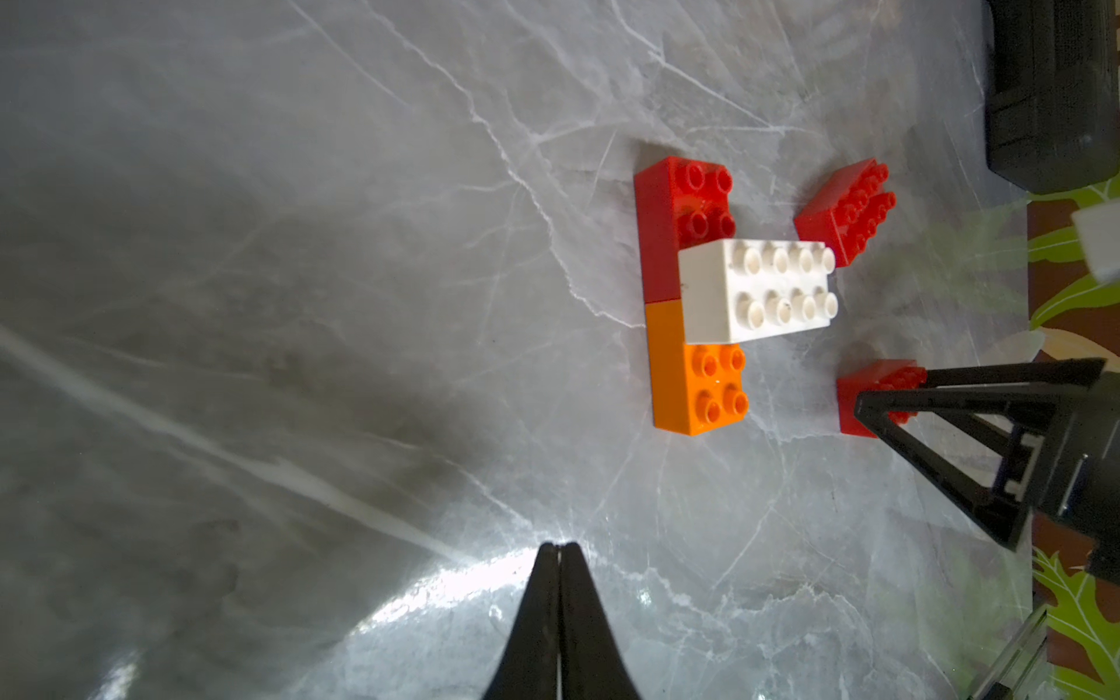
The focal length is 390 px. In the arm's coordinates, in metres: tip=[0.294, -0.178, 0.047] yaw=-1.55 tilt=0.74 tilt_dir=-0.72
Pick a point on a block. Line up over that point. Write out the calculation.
Block: at (756, 293)
Where the gripper would land: (498, 519)
Error right in the image ≈ 0.075 m
Error up in the image ≈ 0.068 m
Image right, in the arm's axes = (cos(yaw), sin(yaw)) = (cos(-1.55), sin(-1.55)) = (0.021, -1.000)
Image up, in the arm's axes = (-sin(yaw), cos(yaw)) = (1.000, 0.021)
Move = error right × image right + error up × image up = 0.075 × (0.021, -1.000) + 0.068 × (1.000, 0.021) = (0.070, -0.074) m
Goal = tip + move = (0.294, -0.178) + (0.070, -0.074) = (0.364, -0.252) m
Length of the move = √(0.070² + (-0.074)²) = 0.102 m
Lined up already (within 0.02 m)? 0.102 ≥ 0.02, so no
